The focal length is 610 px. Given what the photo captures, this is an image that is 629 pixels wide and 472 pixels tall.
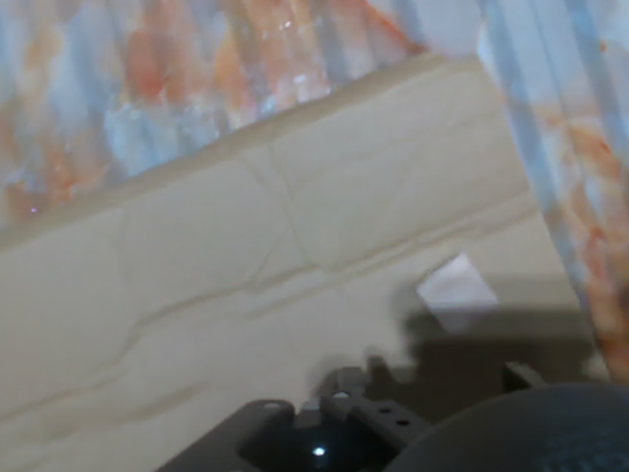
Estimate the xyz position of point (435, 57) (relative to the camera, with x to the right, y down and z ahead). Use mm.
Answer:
(65, -96, 329)

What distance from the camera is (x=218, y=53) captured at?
0.346 m

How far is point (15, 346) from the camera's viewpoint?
0.342 meters

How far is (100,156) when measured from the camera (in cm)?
34.9

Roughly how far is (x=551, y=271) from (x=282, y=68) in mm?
184

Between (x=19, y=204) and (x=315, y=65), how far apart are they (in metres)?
0.184

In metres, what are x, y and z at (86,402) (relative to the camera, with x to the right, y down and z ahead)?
(-0.125, 0.091, 0.340)

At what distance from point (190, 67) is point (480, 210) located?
0.179 metres

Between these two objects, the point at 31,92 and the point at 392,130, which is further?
the point at 31,92

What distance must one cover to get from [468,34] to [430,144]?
0.067 m

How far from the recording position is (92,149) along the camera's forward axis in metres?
0.350

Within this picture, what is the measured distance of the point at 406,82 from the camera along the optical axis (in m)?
0.327

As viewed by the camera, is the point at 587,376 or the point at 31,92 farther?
the point at 31,92

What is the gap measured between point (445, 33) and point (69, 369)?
277 mm

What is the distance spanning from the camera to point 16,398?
0.342m

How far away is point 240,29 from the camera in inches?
13.60

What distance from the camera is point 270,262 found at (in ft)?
1.097

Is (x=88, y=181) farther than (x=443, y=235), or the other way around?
(x=88, y=181)

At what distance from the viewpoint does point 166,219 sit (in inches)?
13.30

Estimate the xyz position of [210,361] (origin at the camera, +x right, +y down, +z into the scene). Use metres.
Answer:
(-0.057, 0.068, 0.336)

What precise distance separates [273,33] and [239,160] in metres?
0.075
